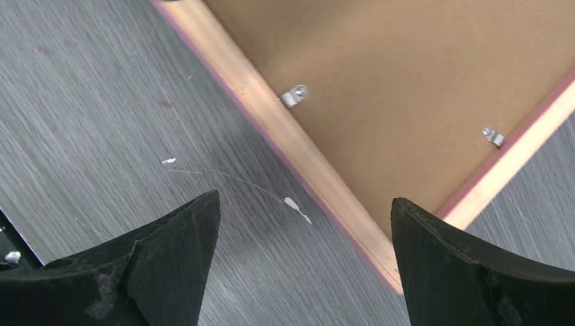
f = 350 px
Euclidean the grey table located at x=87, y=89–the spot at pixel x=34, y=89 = 1.1 inches.
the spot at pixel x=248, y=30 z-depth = 7.9 inches.
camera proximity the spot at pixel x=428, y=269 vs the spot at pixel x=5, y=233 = The spot at pixel x=428, y=269.
